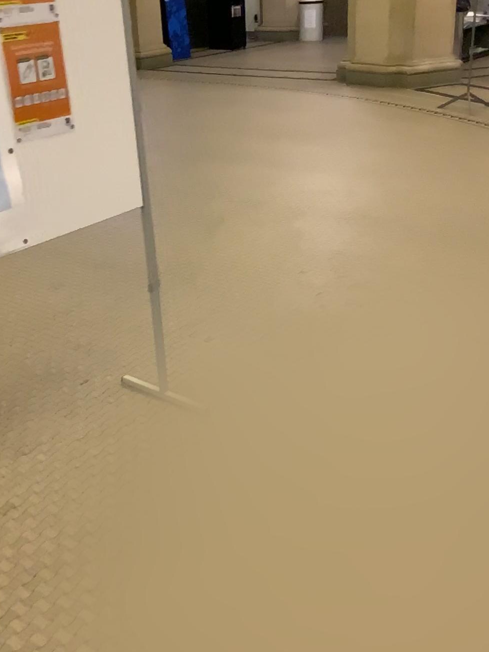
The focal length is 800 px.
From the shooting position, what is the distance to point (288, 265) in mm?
4097

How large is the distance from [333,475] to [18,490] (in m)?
0.97

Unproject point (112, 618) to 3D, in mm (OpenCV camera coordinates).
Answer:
(-322, 713, 1946)

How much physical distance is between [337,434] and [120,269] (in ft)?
6.31

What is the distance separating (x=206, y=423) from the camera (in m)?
2.75

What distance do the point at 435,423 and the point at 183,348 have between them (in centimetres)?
110

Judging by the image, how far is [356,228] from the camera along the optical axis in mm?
4571

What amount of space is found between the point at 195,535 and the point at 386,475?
627 millimetres

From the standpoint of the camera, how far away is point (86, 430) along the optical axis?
273 cm

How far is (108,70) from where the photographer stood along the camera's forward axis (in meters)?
2.37

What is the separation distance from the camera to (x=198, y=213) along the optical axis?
4929mm

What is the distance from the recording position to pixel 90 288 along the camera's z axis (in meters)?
3.96

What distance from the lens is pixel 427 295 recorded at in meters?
3.70

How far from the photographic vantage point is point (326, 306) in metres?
3.62

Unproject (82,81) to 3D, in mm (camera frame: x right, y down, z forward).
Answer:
(-469, -707, 2290)

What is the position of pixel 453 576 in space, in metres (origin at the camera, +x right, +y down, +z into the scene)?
(0.53, 0.64, 2.03)
